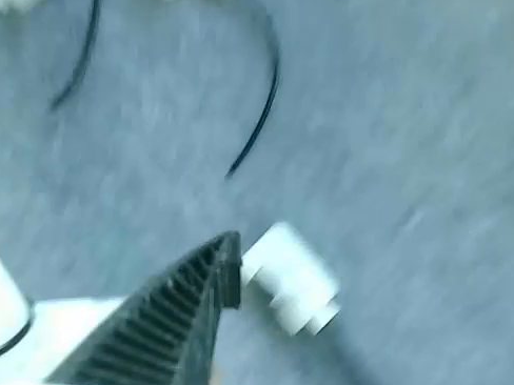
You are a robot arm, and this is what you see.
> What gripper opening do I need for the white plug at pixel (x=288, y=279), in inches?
About 1.4 in.
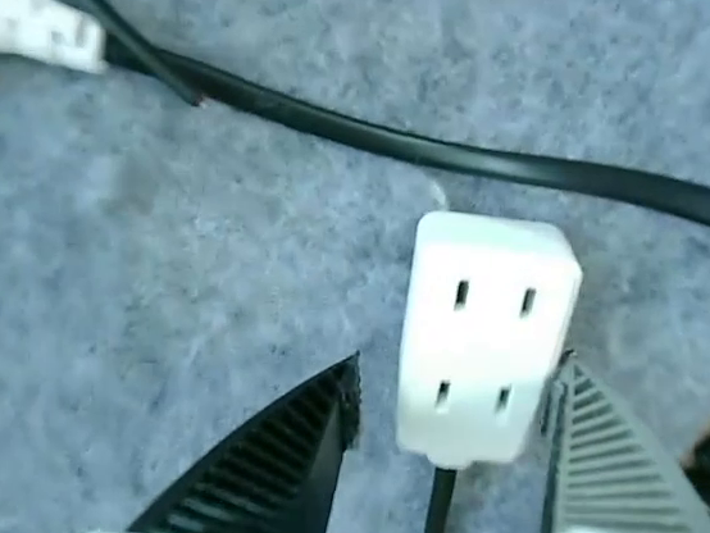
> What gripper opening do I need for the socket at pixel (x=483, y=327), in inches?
About 1.2 in.
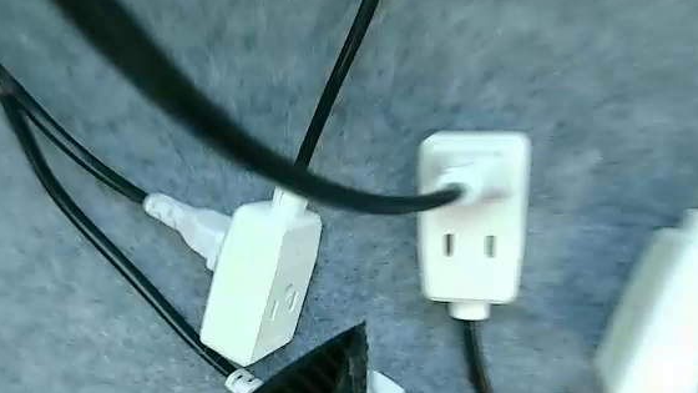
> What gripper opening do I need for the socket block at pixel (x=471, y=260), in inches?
About 1.2 in.
